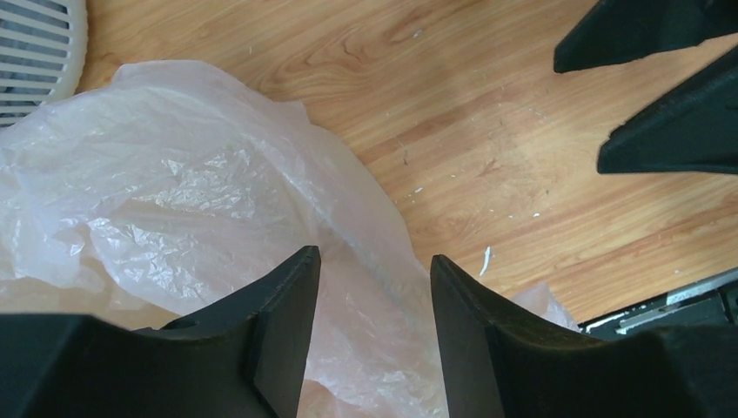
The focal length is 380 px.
Prompt: Please report the distance between the lens and point (535, 109). Report lengths in cm. Number only.
Response: 36.9

Prompt: depth from camera for point (332, 124)
Report lengths in cm. Number only.
Response: 38.4

Prompt: Camera-to-point (481, 81) range in cm? Number only.
Response: 36.6

